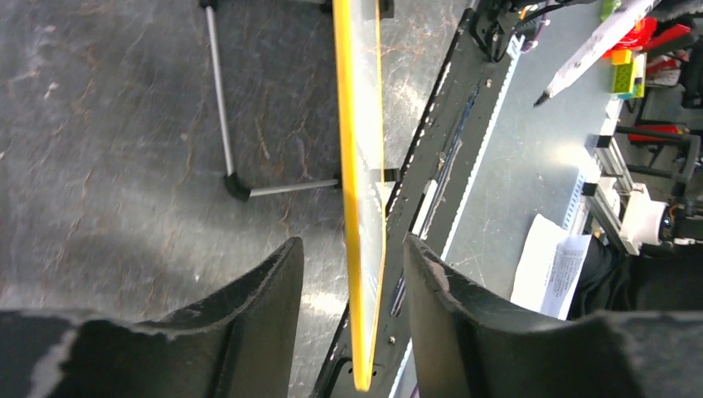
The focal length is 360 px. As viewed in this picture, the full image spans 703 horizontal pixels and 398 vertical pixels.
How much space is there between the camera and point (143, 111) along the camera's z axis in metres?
0.236

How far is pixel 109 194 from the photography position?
23.1cm

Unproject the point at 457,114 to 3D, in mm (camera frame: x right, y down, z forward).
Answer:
(125, -107, 447)

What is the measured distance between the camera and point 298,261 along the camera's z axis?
5.15 inches

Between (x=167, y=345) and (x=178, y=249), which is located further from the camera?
(x=178, y=249)

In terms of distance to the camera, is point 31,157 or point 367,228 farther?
point 31,157

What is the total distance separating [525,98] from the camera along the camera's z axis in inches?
21.46

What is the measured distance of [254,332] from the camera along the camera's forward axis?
3.03 inches

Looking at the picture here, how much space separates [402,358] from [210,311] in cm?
41.5

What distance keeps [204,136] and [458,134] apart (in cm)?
30.8

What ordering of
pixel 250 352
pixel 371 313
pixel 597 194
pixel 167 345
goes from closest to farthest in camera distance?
pixel 167 345, pixel 250 352, pixel 371 313, pixel 597 194

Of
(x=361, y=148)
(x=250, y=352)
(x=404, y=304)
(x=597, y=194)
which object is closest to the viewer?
(x=250, y=352)

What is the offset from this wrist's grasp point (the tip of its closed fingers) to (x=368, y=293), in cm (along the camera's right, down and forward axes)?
(0.7, 2.5, 1.6)

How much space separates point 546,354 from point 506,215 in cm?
55.8

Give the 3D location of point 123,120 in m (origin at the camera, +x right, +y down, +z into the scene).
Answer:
(-0.151, -0.051, 0.230)

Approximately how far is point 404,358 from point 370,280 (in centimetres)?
32.1

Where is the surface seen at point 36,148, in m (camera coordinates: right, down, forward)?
(-0.185, -0.030, 0.205)

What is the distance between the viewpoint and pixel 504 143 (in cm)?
52.4

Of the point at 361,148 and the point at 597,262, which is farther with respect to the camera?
the point at 597,262

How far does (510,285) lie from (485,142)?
0.261 m

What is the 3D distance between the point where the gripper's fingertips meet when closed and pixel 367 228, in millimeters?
26

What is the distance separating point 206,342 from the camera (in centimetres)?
5.4

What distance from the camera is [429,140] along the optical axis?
1.385 feet

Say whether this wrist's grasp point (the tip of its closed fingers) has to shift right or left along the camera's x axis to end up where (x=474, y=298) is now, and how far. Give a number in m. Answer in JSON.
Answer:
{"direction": "right", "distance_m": 0.030}

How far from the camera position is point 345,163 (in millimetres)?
141

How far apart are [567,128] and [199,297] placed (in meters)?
0.670

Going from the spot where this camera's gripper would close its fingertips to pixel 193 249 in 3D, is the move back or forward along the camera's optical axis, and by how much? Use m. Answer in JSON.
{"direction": "forward", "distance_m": 0.120}
